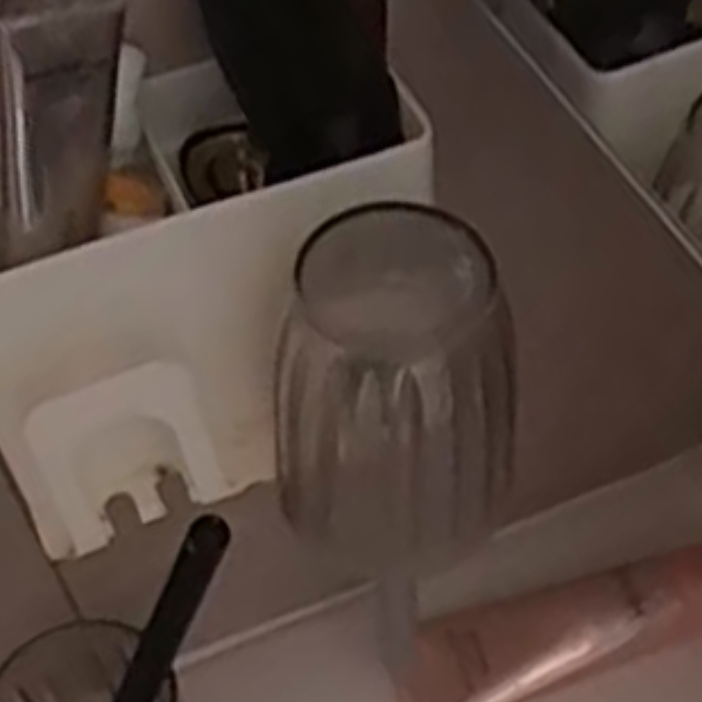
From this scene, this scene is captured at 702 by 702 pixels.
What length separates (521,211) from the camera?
19.12 inches

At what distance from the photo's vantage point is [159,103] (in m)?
0.406

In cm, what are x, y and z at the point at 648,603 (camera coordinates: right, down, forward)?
(13.1, 11.1, 57.0)

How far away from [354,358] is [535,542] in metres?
0.323

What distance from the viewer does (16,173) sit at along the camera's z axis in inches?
13.78

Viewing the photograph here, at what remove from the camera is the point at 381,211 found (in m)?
0.355

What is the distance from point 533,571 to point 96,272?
0.345 m

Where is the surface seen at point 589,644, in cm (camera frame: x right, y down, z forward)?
(10.6, 12.9, 57.1)

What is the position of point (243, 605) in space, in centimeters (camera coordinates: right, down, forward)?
(-5.0, 11.8, 60.6)

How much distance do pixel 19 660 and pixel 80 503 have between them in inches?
5.50

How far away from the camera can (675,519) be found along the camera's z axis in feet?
2.181

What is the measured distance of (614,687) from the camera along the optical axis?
1.840 ft

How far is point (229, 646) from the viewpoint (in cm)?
61.3

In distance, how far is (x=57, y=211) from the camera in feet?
1.199

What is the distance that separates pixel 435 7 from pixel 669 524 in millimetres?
351

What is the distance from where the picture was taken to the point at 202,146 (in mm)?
408
